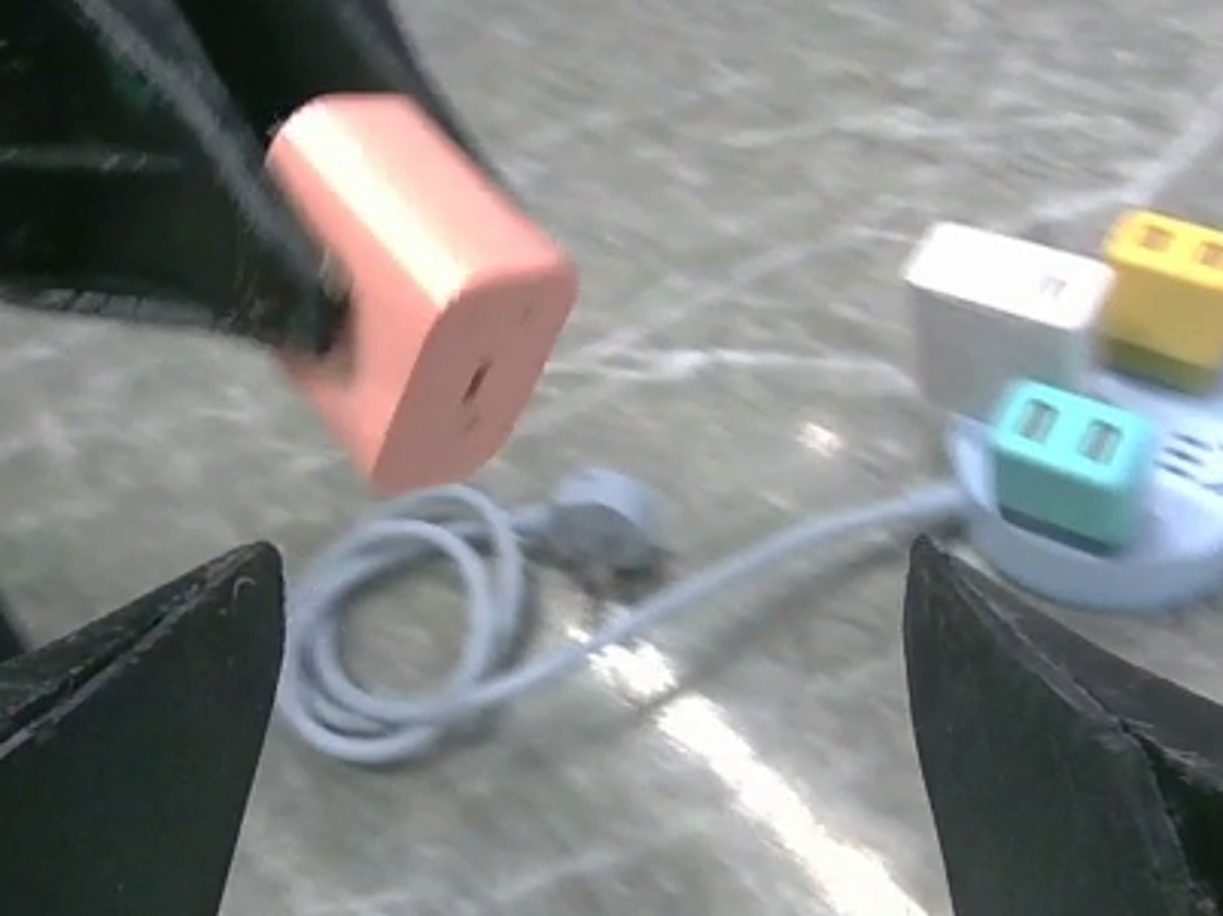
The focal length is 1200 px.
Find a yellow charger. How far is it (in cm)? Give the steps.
Pixel: (1184, 275)
Edges: (1147, 380), (1194, 222)
Apparent size = √((1194 - 1147)² + (380 - 222)²) = 165 px
Actual size ≈ 5.1 cm
Depth = focal length × actual size / apparent size = 1200 × 5.1 / 165 = 37.1 cm
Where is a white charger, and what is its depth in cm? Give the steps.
Pixel: (1008, 311)
Edges: (910, 310), (1095, 344)
Apparent size = √((1095 - 910)² + (344 - 310)²) = 188 px
Actual size ≈ 5.6 cm
Depth = focal length × actual size / apparent size = 1200 × 5.6 / 188 = 35.7 cm
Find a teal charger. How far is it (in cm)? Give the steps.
Pixel: (1075, 458)
Edges: (991, 445), (1149, 490)
Apparent size = √((1149 - 991)² + (490 - 445)²) = 164 px
Actual size ≈ 4.3 cm
Depth = focal length × actual size / apparent size = 1200 × 4.3 / 164 = 31.5 cm
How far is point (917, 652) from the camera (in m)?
0.143
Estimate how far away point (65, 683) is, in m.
0.099
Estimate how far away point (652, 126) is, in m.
0.571
